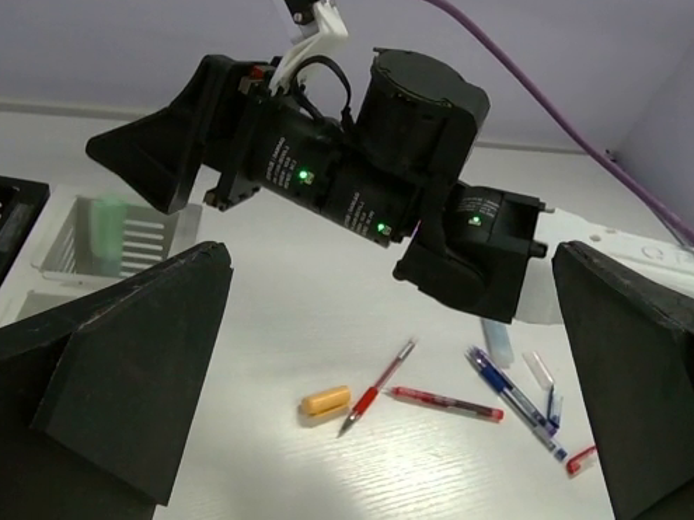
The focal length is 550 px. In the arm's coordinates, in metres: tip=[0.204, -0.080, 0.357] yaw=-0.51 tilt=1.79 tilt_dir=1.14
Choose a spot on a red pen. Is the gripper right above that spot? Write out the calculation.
Red pen: at (372, 393)
Where the gripper would land: below the picture
Gap right in the picture ≈ 0.083 m
Gap up in the picture ≈ 0.180 m
Picture right, in the arm's axes = (cos(yaw), sin(yaw)) = (cos(-0.51), sin(-0.51)) = (0.873, -0.488)
Picture up, in the arm's axes = (-sin(yaw), cos(yaw)) = (0.488, 0.873)
Move = gap right × picture right + gap up × picture up = 0.083 × (0.873, -0.488) + 0.180 × (0.488, 0.873) = (0.160, 0.117) m
Goal = tip + move = (0.204, -0.080) + (0.160, 0.117) = (0.364, 0.037) m
Distance to move = √(0.160² + 0.117²) = 0.198 m
Lined up (within 0.02 m)? 0.198 ≥ 0.02, so no
